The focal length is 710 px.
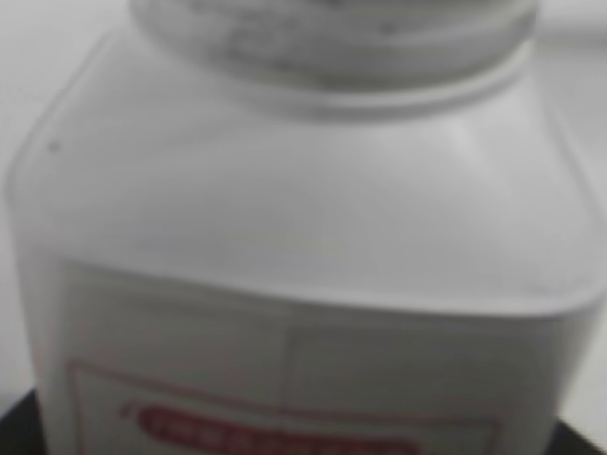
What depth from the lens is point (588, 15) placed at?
36.8 cm

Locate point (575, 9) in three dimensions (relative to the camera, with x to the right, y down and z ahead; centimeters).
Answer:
(13.9, -11.2, 37.2)

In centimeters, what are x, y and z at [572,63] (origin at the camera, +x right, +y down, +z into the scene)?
(11.7, -7.2, 31.9)

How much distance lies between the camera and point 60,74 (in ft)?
0.863

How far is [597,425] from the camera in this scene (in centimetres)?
15.9

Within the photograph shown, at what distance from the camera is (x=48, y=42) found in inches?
11.17

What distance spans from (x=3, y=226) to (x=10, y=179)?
2.2 centimetres

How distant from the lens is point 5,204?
193mm

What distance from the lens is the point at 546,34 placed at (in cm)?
34.6

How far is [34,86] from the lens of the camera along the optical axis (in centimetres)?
25.4

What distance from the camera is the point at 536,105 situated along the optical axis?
284 millimetres

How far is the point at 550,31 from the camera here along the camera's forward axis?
0.349 m

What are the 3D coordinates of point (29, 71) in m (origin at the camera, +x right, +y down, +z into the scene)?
(-0.103, -0.059, 0.262)
